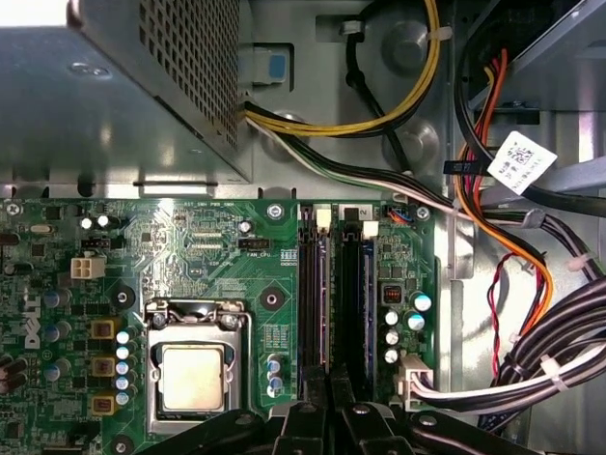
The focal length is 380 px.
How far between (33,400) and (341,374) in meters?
0.161

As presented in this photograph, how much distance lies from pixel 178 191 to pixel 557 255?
19.9cm

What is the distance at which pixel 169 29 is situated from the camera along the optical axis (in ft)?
0.273

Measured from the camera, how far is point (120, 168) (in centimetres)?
15.7

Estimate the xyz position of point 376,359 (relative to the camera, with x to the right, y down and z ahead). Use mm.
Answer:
(33, 60, 172)

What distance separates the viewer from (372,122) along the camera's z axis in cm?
16.4

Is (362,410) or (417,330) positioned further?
(417,330)

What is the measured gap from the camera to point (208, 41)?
0.383 ft

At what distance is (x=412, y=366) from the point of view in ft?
0.549

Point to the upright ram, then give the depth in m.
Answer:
(355, 297), 0.173 m

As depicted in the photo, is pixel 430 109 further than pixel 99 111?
Yes

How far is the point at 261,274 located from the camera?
0.619ft

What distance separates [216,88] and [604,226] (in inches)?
8.28

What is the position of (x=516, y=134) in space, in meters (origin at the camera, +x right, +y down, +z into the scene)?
(0.058, -0.025, 0.103)

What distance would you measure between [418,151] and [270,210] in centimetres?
8.1

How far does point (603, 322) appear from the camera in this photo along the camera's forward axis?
120 mm

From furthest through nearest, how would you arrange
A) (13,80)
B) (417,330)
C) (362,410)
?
(417,330)
(362,410)
(13,80)

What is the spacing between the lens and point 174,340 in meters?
0.183
